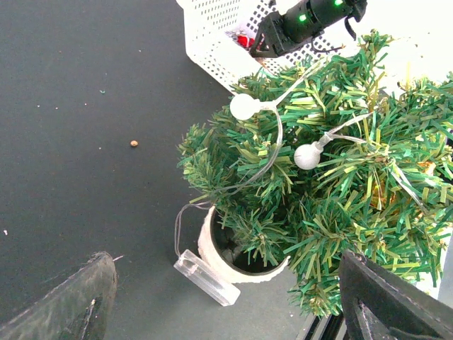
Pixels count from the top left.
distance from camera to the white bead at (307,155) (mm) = 160
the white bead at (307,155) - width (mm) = 15
